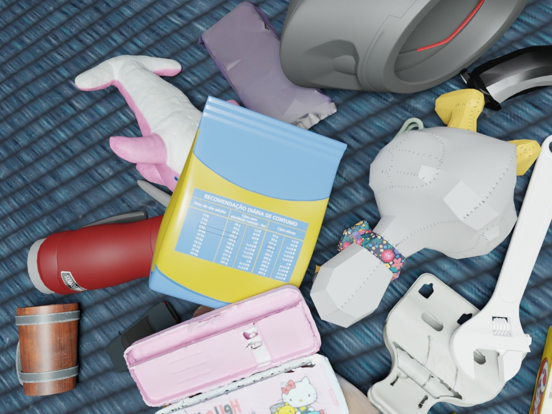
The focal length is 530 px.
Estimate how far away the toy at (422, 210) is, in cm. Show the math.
Edges: (484, 101), (311, 297)
Physical size across the view ≈ 25.5 cm
Size in the image = √((484 − 311)² + (297 − 101)²) = 261 px
Depth = focal length × physical size / size in the image = 530 × 25.5 / 261 = 51.8 cm
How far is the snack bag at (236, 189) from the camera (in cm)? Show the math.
Edges: (275, 119), (209, 307)
Physical size across the view ≈ 21.3 cm
Size in the image = √((275 − 209)² + (307 − 119)²) = 199 px
Depth = focal length × physical size / size in the image = 530 × 21.3 / 199 = 56.7 cm
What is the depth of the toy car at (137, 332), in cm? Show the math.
Edges: (112, 362), (172, 306)
Physical size across the view ≈ 10.6 cm
Size in the image = √((172 − 112)² + (362 − 306)²) = 82 px
Depth = focal length × physical size / size in the image = 530 × 10.6 / 82 = 68.5 cm
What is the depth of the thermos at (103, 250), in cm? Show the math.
Edges: (27, 268), (155, 247)
Physical size across the view ≈ 17.1 cm
Size in the image = √((155 − 27)² + (268 − 247)²) = 130 px
Depth = focal length × physical size / size in the image = 530 × 17.1 / 130 = 69.7 cm
